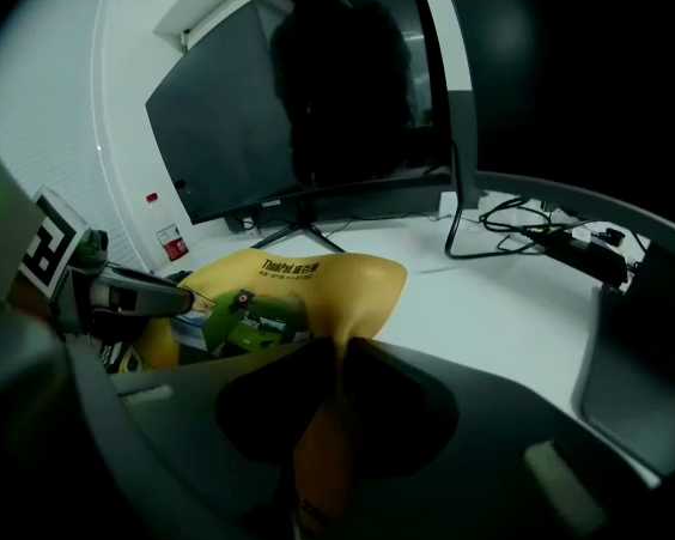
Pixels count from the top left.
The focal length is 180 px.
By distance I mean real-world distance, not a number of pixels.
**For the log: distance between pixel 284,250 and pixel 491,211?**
39.3 cm.

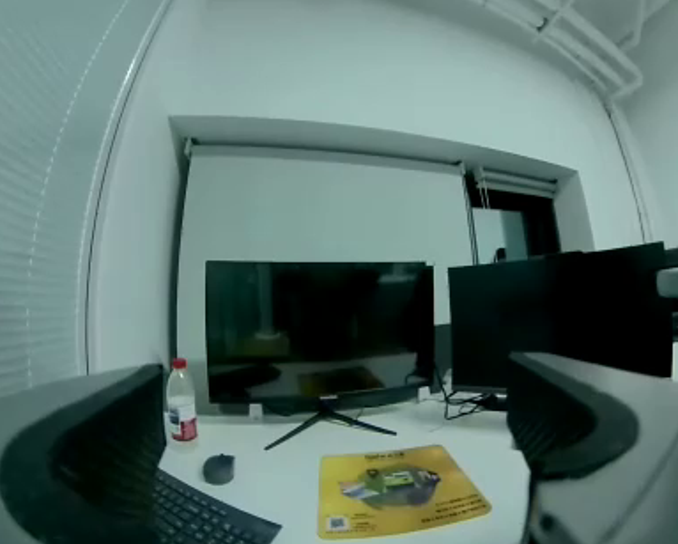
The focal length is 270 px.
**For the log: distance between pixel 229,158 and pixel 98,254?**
61.7 cm.

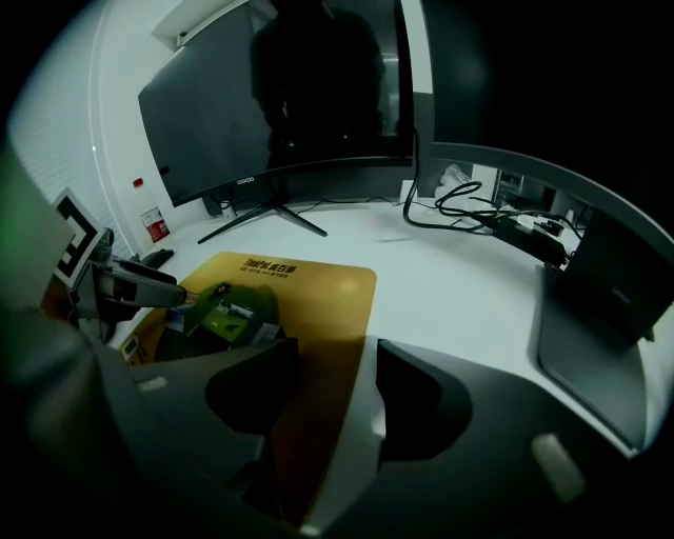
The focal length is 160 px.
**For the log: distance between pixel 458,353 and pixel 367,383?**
6.8 cm.

